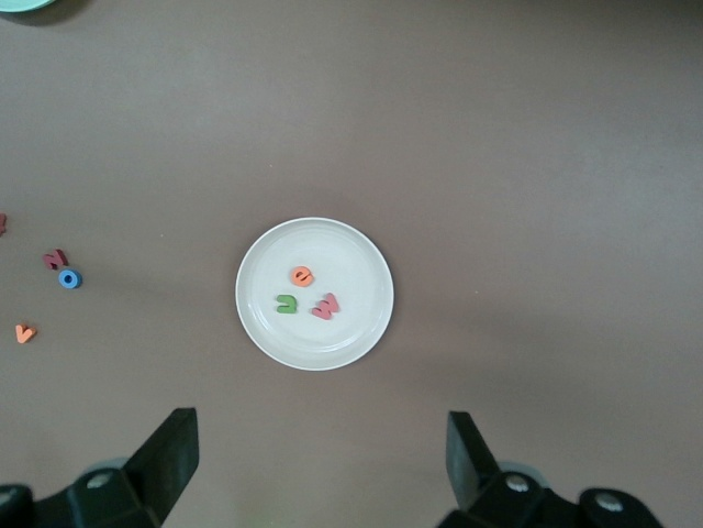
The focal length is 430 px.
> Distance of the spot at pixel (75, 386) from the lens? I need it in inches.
Maybe 23.5 inches.
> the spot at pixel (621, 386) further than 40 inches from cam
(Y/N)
N
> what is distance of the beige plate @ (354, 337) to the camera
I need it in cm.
56.0 centimeters, roughly.
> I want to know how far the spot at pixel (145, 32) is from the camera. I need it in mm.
Roughly 505 millimeters from the viewpoint.
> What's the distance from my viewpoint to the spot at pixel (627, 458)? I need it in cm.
Looks like 58.3 centimeters.
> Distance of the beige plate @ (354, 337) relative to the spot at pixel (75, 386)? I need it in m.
approx 0.404 meters
